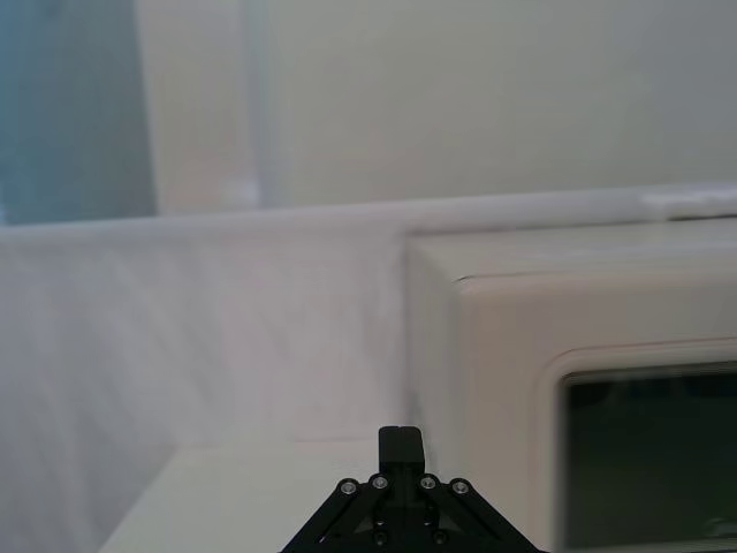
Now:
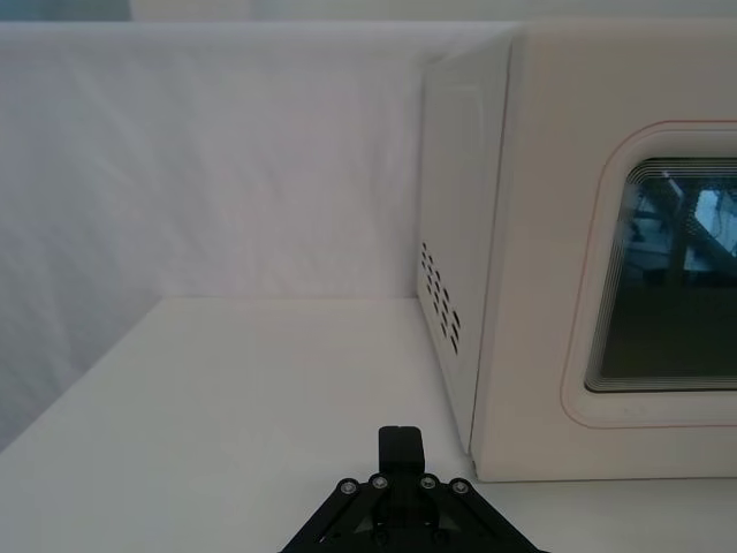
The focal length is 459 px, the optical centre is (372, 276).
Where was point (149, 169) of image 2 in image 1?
[169, 335]
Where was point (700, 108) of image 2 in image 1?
[602, 335]
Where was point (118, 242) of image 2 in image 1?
[138, 400]
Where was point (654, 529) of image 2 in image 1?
out of view
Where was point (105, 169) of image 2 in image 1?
[130, 338]
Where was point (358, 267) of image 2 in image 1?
[359, 410]
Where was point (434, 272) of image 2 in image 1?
[426, 425]
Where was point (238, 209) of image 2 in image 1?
[248, 364]
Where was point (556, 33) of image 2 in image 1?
[484, 297]
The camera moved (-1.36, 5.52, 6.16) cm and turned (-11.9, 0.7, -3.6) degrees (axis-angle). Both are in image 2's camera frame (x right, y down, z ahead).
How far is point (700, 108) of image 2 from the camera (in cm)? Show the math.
Match in image 1: (602, 335)
Lens distortion: small
Without the rotation = (602, 335) rotated by (11.9, -0.7, 3.6) degrees = (592, 253)
Parallax in y = 253 - 108 = 145 px
Pixels from centre = 253 - 276 = -23 px
Depth = (focal length · move down - pixels from centre · move ahead) / parallax = (459 · 5.52 - (-23) · 6.16) / 145 = (2533.68 - (-141.68)) / 145 = 2675.36 / 145 = 18.5 cm
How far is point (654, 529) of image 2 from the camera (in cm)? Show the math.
Match in image 1: out of view, so can't triangulate
Estimated depth ≈ 23.9 cm
